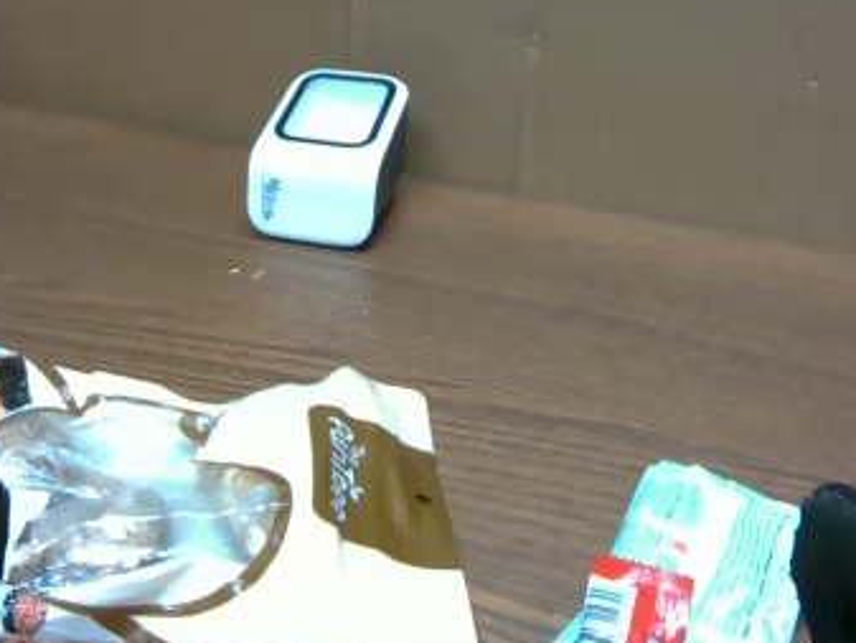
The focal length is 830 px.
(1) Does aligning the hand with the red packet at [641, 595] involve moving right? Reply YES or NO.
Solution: YES
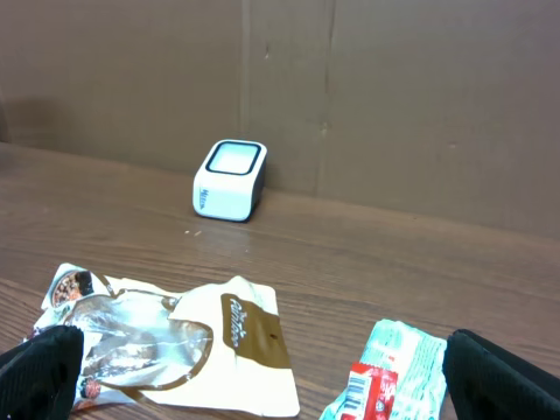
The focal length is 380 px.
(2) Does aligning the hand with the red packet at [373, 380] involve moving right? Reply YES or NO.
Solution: YES
